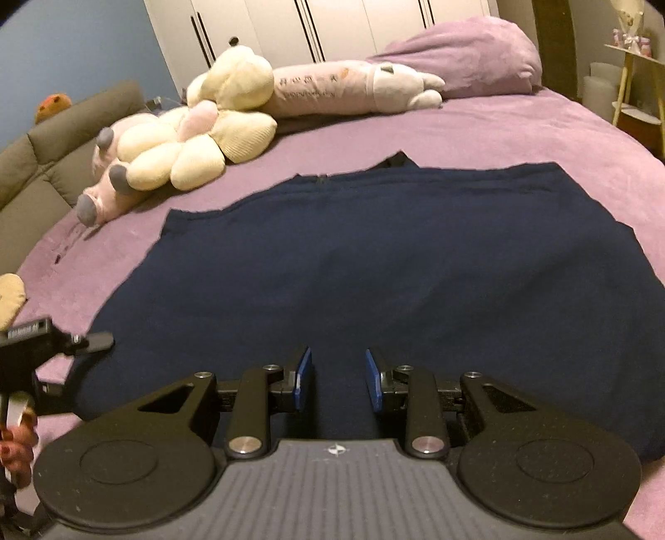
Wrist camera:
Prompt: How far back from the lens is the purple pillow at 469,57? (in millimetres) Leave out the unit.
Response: 619

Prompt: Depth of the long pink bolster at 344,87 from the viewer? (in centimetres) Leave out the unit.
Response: 65

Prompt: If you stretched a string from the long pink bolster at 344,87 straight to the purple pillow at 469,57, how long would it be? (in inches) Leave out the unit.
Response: 14

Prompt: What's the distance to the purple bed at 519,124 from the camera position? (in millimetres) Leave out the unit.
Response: 482

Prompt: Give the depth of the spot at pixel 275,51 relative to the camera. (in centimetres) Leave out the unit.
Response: 174

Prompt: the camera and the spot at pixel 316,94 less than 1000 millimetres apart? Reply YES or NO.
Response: YES

